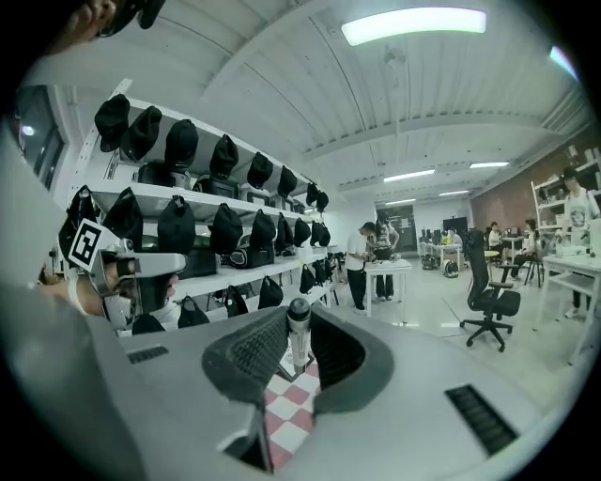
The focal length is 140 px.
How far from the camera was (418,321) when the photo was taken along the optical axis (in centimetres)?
136.9

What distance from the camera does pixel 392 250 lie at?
7.230ft

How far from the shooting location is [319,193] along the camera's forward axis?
59.47 inches

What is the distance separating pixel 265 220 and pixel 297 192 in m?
1.04

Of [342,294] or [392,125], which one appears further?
[342,294]

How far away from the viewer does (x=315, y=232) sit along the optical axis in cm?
138.2

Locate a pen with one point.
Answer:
[298,330]

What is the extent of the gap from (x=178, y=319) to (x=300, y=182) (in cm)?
146.5

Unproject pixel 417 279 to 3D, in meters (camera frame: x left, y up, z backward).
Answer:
(-2.879, -1.026, -2.785)

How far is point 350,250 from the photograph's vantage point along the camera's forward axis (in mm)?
2098

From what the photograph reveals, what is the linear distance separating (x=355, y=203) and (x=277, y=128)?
10.785ft

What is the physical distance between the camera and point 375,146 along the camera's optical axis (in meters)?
2.18

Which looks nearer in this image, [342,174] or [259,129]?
[259,129]

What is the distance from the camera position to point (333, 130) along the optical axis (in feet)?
6.18

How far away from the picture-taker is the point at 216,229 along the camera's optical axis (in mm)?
589

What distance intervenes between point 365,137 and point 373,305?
8.979 feet

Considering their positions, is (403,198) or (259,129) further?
(403,198)

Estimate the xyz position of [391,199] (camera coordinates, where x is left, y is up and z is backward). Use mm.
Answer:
(-2940, 1210, -3989)
